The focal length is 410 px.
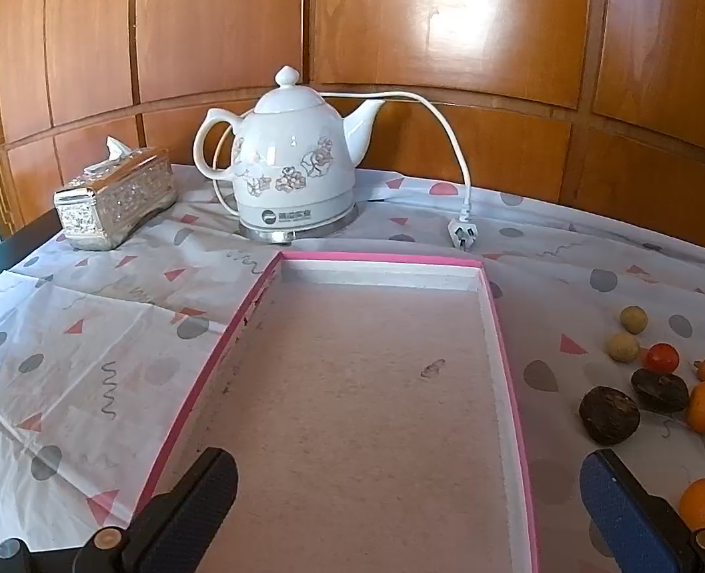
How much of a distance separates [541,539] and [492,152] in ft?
1.552

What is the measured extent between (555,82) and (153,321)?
20.82 inches

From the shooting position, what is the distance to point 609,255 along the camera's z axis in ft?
1.372

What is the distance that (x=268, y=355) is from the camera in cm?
29.6

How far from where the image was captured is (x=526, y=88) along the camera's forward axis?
0.447 meters

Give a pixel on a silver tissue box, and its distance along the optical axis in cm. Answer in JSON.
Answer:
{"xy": [111, 197], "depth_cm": 48.6}

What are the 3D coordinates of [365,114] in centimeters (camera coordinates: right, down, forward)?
(1.0, -20.0, 44.7)

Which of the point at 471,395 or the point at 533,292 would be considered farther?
the point at 533,292

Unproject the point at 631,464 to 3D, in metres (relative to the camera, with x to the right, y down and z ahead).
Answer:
(0.175, 0.111, 0.196)

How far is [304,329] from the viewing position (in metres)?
0.322

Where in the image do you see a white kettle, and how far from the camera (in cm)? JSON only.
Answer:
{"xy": [297, 171], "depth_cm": 42.8}

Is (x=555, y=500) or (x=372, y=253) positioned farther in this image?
(x=372, y=253)

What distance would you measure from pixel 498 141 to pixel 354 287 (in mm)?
301

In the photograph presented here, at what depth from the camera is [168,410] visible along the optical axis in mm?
257

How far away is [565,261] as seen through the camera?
414mm

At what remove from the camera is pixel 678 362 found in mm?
252

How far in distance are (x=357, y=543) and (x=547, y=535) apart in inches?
3.94

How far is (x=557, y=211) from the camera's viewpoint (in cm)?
48.4

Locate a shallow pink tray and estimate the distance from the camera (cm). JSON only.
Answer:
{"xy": [500, 373], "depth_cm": 24.1}

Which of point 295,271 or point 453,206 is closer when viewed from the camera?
point 295,271
